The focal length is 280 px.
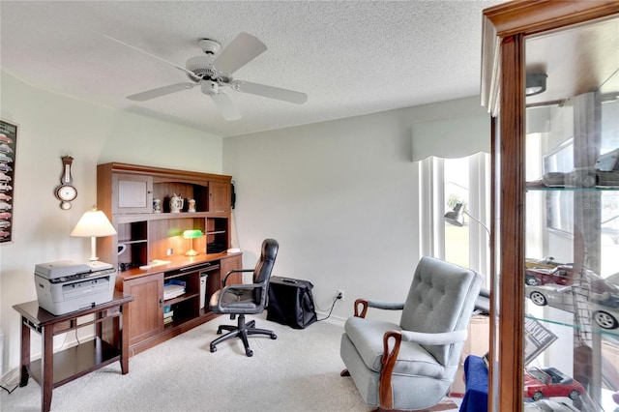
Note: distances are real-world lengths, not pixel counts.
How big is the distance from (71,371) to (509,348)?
2768 millimetres

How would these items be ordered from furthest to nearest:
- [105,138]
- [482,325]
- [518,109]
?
[105,138]
[482,325]
[518,109]

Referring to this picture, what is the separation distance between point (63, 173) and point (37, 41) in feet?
4.19

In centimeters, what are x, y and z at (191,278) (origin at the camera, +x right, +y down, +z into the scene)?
(-140, 85, 326)

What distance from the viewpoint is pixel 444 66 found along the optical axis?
78.6 inches

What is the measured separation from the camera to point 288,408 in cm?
189

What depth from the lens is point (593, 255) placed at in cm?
91

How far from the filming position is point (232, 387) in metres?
2.10

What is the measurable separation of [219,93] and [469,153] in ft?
7.10

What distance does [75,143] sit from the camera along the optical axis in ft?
8.67

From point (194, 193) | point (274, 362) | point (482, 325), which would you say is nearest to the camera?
point (482, 325)

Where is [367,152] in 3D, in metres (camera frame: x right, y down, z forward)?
(0.64, -0.60, 3.08)

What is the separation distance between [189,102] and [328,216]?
1921 millimetres

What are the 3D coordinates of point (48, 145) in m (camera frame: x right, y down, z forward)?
(-2.31, -0.54, 2.44)

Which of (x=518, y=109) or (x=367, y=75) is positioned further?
(x=367, y=75)

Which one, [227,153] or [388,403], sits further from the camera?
[227,153]

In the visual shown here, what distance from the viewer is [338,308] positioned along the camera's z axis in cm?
326

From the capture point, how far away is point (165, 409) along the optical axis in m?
1.87

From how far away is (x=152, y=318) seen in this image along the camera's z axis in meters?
2.70

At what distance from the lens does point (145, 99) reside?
6.00 ft

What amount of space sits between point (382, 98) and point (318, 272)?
82.2 inches

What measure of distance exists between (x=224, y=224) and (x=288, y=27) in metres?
2.83

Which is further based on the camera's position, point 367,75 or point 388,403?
point 367,75
